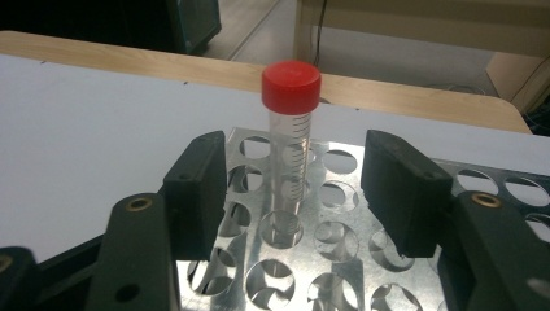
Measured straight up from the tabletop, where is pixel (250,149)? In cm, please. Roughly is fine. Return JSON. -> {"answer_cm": 7}
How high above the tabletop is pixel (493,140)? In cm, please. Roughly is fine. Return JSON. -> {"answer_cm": 0}
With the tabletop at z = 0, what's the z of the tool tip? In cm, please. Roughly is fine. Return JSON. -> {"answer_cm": 10}
